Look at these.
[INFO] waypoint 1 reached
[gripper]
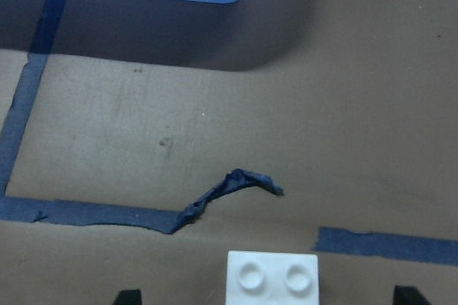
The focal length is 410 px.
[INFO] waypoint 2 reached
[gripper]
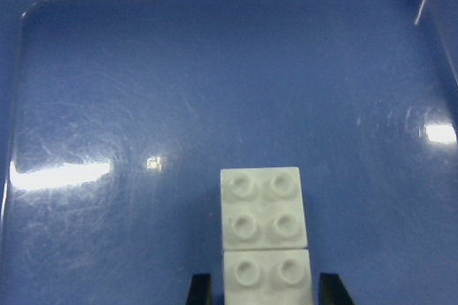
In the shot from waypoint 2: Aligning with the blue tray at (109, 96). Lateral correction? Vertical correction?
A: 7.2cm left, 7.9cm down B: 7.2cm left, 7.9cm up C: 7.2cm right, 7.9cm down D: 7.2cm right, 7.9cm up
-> B
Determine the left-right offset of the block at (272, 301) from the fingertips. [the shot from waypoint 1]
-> 0.1cm right
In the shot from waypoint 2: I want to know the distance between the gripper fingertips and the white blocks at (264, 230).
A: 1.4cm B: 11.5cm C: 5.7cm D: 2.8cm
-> D
